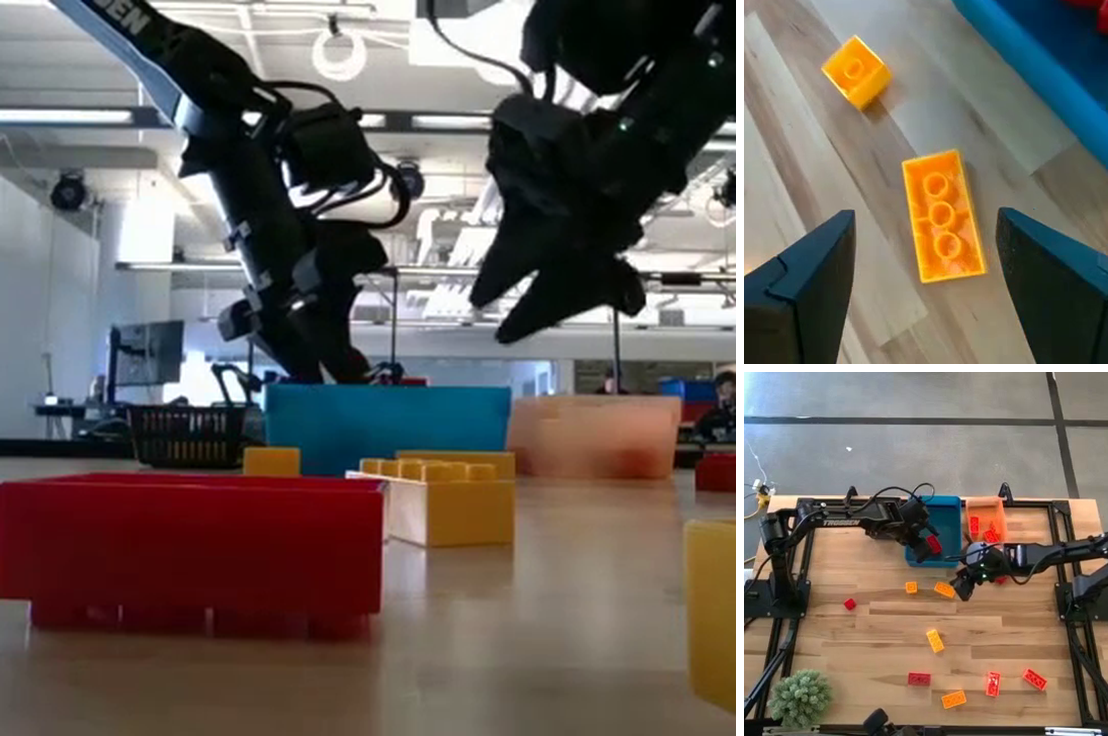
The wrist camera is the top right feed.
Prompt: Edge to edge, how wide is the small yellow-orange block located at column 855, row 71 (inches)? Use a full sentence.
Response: A grasp on the small yellow-orange block located at column 855, row 71 requires a jaw opening of about 1.6in.

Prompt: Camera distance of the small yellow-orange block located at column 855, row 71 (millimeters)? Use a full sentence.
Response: From the viewpoint of this photo, the small yellow-orange block located at column 855, row 71 is 241mm away.

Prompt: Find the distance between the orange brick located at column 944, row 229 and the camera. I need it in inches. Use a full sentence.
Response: In this image, the depth of the orange brick located at column 944, row 229 is roughly 7.5in.

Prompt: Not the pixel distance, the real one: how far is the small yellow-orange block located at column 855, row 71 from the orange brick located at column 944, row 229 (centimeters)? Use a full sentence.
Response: The estimated distance from the orange brick located at column 944, row 229 to the small yellow-orange block located at column 855, row 71 is 11.8cm.

